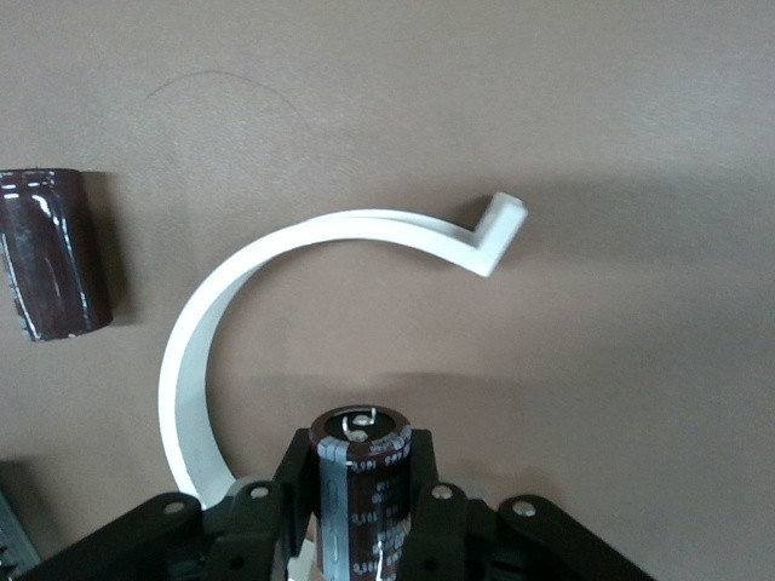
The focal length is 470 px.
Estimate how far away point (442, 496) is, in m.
0.116
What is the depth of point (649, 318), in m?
0.180
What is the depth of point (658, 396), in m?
0.187
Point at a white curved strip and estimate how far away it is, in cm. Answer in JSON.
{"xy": [197, 465], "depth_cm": 19.2}
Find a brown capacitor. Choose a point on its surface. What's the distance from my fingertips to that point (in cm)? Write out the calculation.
Where the fingertips would meet: at (361, 473), depth ≈ 16.4 cm
Brown capacitor: at (46, 229), depth ≈ 16.8 cm
Ahead = object depth - fingertip depth = 16.8 - 16.4 = 0.4 cm
Right of the fingertips ≈ -11.4 cm
Down from the fingertips ≈ -8.6 cm
Distance = sqrt(ahead^2 + right^2 + down^2) = sqrt(0.4^2 + (-11.4)^2 + (-8.6)^2) = 14.3 cm
